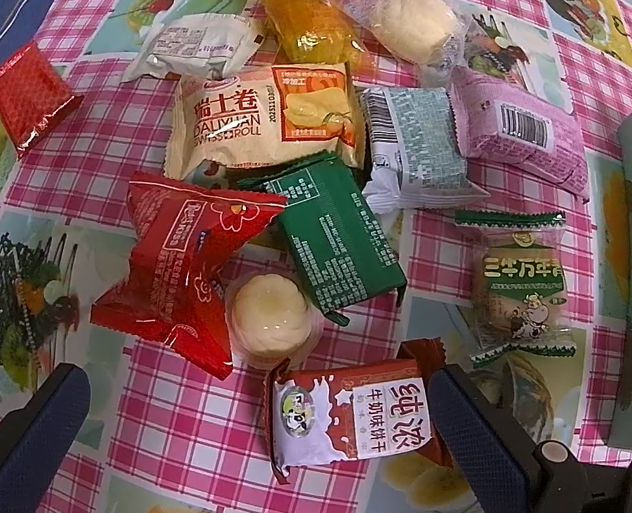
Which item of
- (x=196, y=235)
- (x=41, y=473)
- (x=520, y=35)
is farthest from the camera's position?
(x=520, y=35)

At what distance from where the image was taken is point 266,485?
0.16 m

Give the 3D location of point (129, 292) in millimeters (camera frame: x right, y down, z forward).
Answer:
(-71, 14, 141)

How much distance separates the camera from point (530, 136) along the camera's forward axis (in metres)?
0.18

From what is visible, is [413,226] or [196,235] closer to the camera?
[196,235]

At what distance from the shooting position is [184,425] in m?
0.17

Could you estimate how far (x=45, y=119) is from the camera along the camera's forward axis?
0.20 metres

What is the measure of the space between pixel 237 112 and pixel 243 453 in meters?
0.16

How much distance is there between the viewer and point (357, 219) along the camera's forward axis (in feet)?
0.57

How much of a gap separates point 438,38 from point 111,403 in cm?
26.6

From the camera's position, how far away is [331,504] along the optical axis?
15.8cm

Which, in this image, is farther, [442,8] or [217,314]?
[442,8]

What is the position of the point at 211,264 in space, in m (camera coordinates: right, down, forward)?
(-0.040, 0.003, 0.151)

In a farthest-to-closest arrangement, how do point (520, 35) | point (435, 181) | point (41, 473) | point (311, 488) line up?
point (520, 35)
point (435, 181)
point (311, 488)
point (41, 473)

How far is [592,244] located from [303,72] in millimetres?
197

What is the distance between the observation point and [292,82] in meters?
0.19

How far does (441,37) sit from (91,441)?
0.954ft

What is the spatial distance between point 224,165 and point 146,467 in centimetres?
15.0

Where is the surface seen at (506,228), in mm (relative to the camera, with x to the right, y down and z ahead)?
(98, -14, 187)

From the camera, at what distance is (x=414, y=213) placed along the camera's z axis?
20.3 centimetres

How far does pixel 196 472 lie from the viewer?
0.16 metres

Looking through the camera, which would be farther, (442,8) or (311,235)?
(442,8)

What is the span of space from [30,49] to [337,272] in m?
0.29
